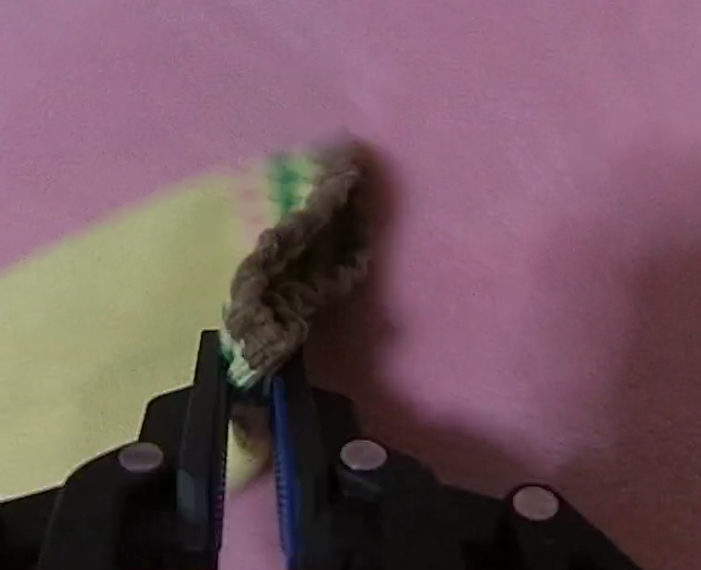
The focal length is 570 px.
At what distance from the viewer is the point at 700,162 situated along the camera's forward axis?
0.100 metres

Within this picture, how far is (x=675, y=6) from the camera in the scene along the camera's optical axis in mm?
109

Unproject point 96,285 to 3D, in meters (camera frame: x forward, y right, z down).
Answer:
(0.139, -0.067, 0.001)

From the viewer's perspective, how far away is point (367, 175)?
0.412 feet

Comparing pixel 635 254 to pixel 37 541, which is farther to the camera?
pixel 635 254

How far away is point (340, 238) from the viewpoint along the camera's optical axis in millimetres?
121

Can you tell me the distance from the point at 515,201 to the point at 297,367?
0.179ft

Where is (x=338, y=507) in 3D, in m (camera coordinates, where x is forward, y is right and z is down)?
(0.077, -0.001, 0.032)

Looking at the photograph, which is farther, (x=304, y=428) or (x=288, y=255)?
(x=288, y=255)

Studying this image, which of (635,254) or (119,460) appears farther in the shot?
(635,254)

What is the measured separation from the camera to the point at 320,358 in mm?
118

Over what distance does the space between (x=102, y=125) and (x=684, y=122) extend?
0.162 m

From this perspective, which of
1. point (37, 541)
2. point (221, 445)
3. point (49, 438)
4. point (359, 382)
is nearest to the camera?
point (37, 541)

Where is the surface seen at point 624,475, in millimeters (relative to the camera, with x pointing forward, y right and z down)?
(95, 53, 38)

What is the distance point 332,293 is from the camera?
0.381ft

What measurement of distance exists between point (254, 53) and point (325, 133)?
38mm

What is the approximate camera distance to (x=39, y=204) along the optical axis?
0.159 metres

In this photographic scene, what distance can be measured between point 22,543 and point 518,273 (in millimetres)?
96

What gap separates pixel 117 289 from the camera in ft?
0.448

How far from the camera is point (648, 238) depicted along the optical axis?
10.1cm

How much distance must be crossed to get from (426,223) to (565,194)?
30 mm

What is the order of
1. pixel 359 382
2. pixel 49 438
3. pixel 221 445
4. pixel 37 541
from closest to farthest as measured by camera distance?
pixel 37 541, pixel 221 445, pixel 359 382, pixel 49 438
